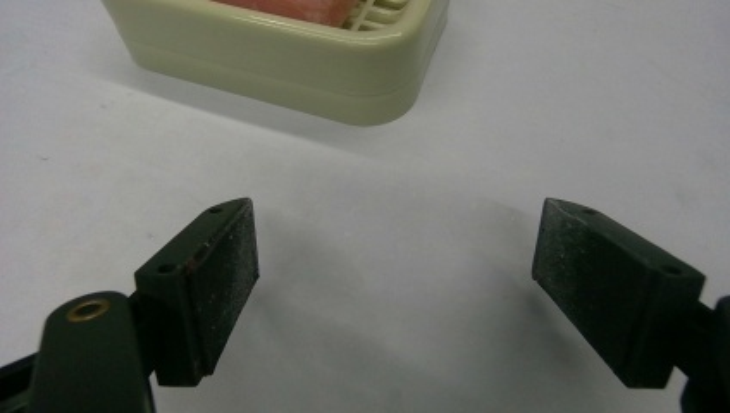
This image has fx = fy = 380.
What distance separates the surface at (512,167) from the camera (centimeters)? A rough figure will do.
Looks like 13 centimeters.
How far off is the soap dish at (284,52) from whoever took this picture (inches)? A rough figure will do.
5 inches from the camera.
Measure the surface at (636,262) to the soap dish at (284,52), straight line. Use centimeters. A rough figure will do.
I'd say 11 centimeters.
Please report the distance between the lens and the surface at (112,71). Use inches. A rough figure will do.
Somewhere near 6 inches.
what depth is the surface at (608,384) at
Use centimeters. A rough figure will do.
The depth is 9 centimeters.
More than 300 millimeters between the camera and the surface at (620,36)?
nope
